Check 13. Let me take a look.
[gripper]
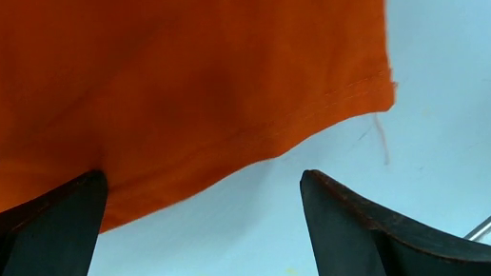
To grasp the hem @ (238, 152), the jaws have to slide right.
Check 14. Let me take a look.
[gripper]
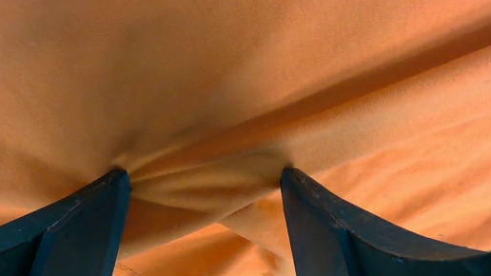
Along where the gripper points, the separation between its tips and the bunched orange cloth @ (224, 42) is 1.4 cm.
